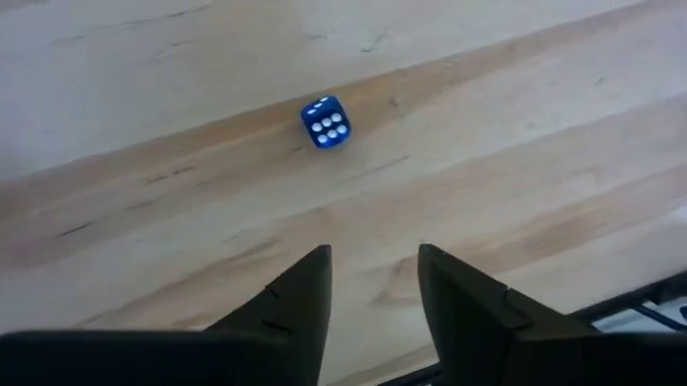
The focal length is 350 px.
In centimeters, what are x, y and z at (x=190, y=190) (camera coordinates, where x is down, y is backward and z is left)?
(-0.2, -13.3, 6.0)

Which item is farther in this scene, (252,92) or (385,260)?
(385,260)

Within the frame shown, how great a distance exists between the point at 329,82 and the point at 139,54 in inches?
2.38

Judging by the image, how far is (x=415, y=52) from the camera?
4.89 inches

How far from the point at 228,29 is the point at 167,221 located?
7.7 centimetres

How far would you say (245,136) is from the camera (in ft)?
0.416

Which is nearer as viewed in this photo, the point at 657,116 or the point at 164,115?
the point at 164,115

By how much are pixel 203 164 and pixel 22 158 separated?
57 mm

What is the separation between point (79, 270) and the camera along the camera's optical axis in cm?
14.0

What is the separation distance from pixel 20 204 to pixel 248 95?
0.295ft

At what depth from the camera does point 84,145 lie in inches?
4.59

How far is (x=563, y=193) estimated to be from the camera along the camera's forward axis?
17.5cm

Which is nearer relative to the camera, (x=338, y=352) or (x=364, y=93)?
(x=364, y=93)

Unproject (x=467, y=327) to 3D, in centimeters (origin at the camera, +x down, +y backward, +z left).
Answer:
(2.8, -7.4, -2.6)

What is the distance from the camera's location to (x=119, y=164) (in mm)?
122

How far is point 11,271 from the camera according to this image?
0.134 metres

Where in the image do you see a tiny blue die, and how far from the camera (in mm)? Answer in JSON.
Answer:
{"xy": [324, 120], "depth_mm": 116}

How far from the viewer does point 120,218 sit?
0.434 feet
